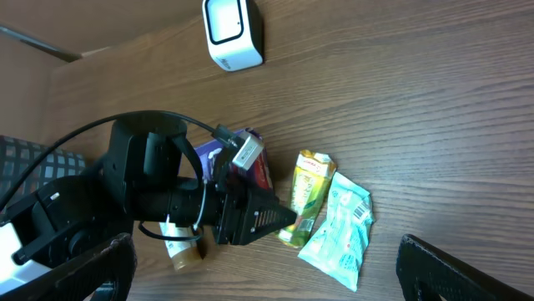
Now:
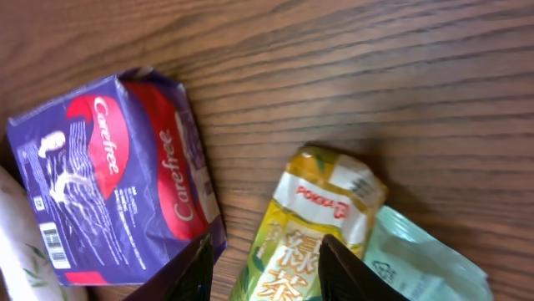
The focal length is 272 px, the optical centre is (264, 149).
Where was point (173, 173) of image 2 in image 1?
[259, 165]
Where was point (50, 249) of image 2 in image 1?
hidden
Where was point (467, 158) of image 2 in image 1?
[364, 156]
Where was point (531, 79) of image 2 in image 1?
[378, 129]
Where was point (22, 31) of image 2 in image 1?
[189, 118]
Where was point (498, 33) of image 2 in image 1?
[367, 116]
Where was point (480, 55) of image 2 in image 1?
[363, 123]
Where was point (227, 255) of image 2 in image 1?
hidden
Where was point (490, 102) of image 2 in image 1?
[368, 137]
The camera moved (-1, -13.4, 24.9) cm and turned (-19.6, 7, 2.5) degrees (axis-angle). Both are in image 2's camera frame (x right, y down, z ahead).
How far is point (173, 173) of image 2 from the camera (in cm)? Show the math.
Match in image 1: (259, 165)
Lens distortion: small
Without the rotation = (259, 165) rotated by (19.6, -7, -2.5) degrees = (223, 70)
Disparity in y = 70 - 173 = -103 px
Pixels from centre = 70 - 149 = -79 px
Depth = (focal length * move down - pixels from centre * move ahead) / disparity = (272 * (-13.4) - (-79) * 24.9) / (-103) = (-3644.8 - (-1967.1)) / (-103) = -1677.7 / (-103) = 16.3 cm
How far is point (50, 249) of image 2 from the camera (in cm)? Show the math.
Match in image 1: hidden, so can't triangulate
Estimated depth ≈ 18.4 cm
